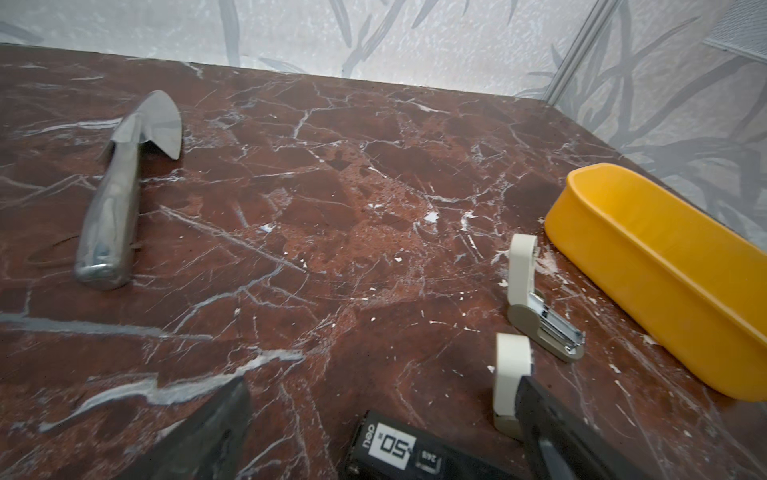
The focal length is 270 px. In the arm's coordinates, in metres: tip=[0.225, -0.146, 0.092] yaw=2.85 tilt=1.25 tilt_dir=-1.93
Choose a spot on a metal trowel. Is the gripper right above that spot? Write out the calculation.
Metal trowel: at (120, 192)
Going straight down, the gripper lands at: (353, 434)
Gap right in the image ≈ -0.183 m
Gap up in the image ≈ 0.134 m
Image right, in the arm's axes = (cos(yaw), sin(yaw)) = (cos(2.85), sin(2.85)) = (-0.958, 0.287)
Image up, in the arm's axes = (-sin(yaw), cos(yaw)) = (-0.287, -0.958)
Move = gap right · image right + gap up · image up = -0.183 · (-0.958, 0.287) + 0.134 · (-0.287, -0.958) = (0.137, -0.181) m
Target = tip + move = (0.225, -0.146) + (0.137, -0.181) = (0.362, -0.327) m
Length of the move = √(0.137² + (-0.181)²) = 0.227 m
Lined up (within 0.02 m)? 0.227 ≥ 0.02, so no
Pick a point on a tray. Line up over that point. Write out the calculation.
Tray: at (664, 265)
Going straight down, the gripper lands at: (353, 434)
Gap right in the image ≈ 0.252 m
Gap up in the image ≈ 0.113 m
Image right, in the arm's axes = (cos(yaw), sin(yaw)) = (cos(2.85), sin(2.85)) = (-0.958, 0.287)
Image up, in the arm's axes = (-sin(yaw), cos(yaw)) = (-0.287, -0.958)
Move = gap right · image right + gap up · image up = 0.252 · (-0.958, 0.287) + 0.113 · (-0.287, -0.958) = (-0.274, -0.036) m
Target = tip + move = (0.225, -0.146) + (-0.274, -0.036) = (-0.049, -0.182) m
Length of the move = √((-0.274)² + (-0.036)²) = 0.276 m
Already lined up (within 0.02 m)? 0.276 ≥ 0.02, so no
